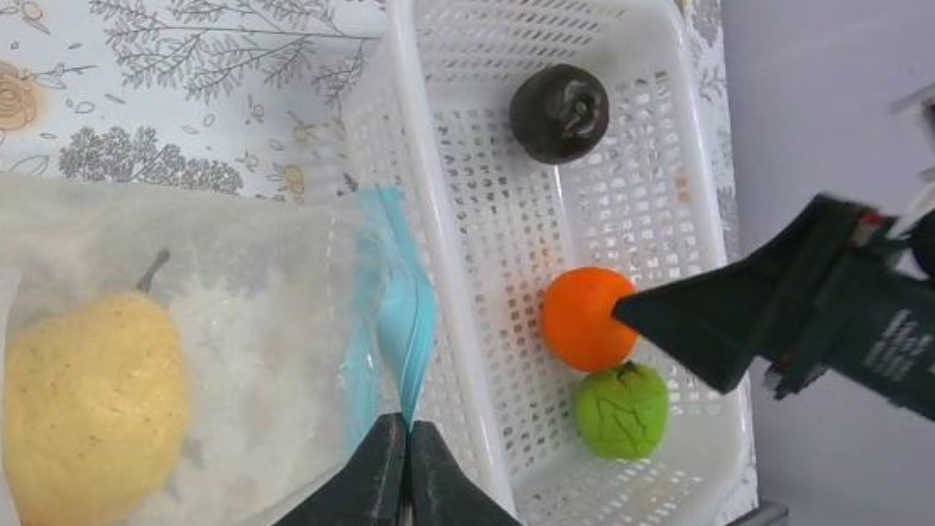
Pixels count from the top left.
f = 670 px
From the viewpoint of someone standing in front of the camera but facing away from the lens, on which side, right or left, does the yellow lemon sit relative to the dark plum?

left

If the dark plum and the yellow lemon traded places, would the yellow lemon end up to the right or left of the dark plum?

right

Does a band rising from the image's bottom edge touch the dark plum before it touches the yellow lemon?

no

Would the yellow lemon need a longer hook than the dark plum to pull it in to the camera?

no

